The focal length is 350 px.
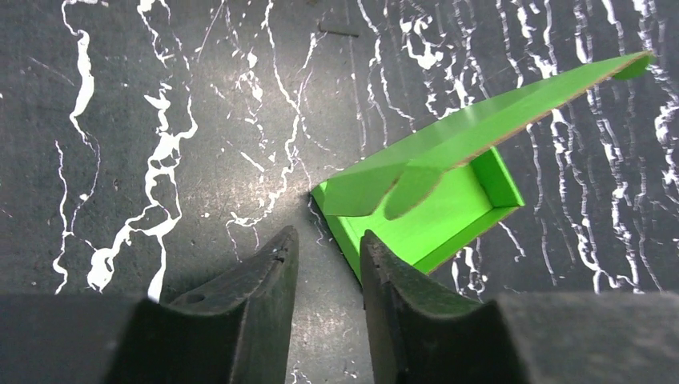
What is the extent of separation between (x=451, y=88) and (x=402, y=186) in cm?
18.6

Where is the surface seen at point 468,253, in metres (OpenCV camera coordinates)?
(0.099, 0.042, 0.253)

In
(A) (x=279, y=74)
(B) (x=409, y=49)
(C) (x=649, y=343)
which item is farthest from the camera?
(B) (x=409, y=49)

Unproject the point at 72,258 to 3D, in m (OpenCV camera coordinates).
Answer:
(-0.131, 0.032, 0.172)

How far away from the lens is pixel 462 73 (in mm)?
276

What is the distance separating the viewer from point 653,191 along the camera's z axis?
0.337 m

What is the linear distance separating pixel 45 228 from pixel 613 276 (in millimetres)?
416

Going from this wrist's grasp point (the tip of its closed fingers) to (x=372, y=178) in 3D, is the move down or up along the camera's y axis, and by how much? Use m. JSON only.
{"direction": "up", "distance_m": 0.025}

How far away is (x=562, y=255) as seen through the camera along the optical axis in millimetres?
284

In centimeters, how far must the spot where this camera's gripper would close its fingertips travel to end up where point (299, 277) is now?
7.0

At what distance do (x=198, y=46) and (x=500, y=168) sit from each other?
0.702 ft

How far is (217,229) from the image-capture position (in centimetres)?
19.8

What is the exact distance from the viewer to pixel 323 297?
8.36 inches

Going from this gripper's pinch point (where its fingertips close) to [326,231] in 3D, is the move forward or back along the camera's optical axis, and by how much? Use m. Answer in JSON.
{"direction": "forward", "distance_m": 0.070}

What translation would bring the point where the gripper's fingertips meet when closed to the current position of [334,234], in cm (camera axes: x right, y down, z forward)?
(0.3, 0.7, 6.9)

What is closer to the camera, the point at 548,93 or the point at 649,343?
the point at 649,343

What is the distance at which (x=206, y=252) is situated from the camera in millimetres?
194

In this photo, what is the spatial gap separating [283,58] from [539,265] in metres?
0.249

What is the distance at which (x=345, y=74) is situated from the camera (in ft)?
0.787

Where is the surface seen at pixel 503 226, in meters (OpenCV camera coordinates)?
(0.132, 0.024, 0.267)

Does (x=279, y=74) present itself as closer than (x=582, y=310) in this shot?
No

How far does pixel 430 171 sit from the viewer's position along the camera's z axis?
4.28 inches

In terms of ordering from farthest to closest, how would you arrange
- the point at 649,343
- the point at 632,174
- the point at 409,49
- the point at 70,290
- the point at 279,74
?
the point at 632,174 > the point at 409,49 > the point at 279,74 > the point at 70,290 > the point at 649,343

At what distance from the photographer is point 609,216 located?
1.020ft

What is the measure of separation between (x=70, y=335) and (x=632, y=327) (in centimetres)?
5.2

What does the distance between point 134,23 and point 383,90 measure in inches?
6.37

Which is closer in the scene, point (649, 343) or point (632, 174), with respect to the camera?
point (649, 343)
